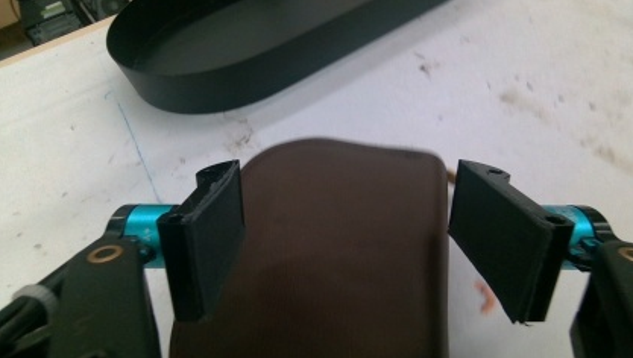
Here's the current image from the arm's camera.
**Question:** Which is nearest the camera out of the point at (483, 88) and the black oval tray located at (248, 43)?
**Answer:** point at (483, 88)

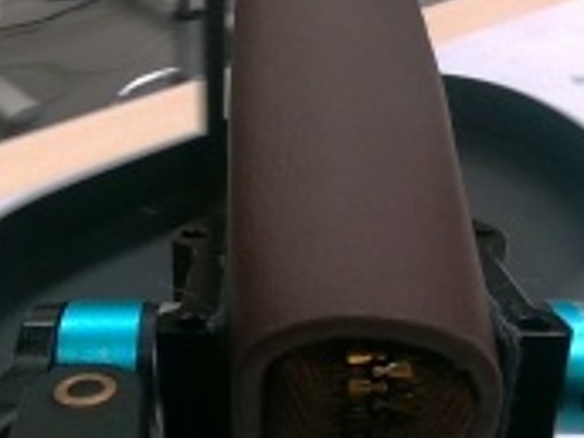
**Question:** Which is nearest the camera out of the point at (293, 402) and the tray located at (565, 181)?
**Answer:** point at (293, 402)

